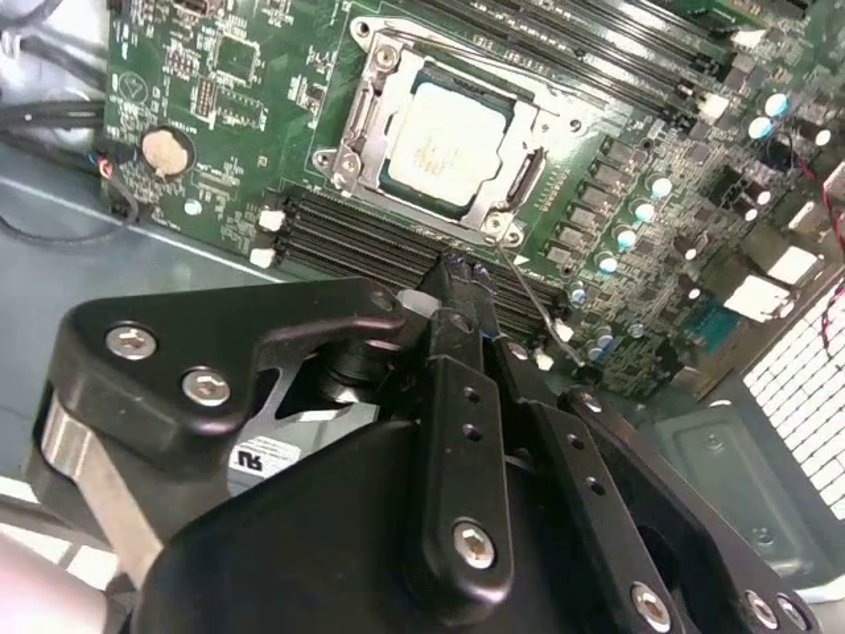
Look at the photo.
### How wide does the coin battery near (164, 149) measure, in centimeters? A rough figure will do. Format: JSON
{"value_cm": 2}

